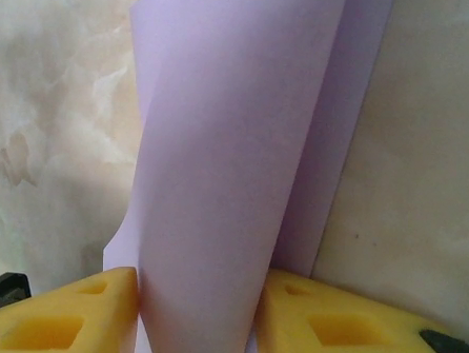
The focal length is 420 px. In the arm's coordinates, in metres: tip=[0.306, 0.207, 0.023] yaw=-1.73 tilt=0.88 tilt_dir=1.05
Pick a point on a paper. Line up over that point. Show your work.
Paper: pixel (233, 38)
Where the gripper would land: (198, 288)
Error right in the image ≈ 0.016 m
Error up in the image ≈ 0.054 m
Image right, in the arm's axes = (cos(yaw), sin(yaw)) = (cos(-1.73), sin(-1.73)) = (-0.159, -0.987)
Image up, in the arm's axes = (-sin(yaw), cos(yaw)) = (0.987, -0.159)
Move = error right · image right + error up · image up = 0.016 · (-0.159, -0.987) + 0.054 · (0.987, -0.159) = (0.051, -0.024) m
Goal = tip + move = (0.306, 0.207) + (0.051, -0.024) = (0.357, 0.183) m
Distance to move = √(0.051² + (-0.024)²) = 0.056 m
Already lined up (within 0.02 m)? 0.056 ≥ 0.02, so no
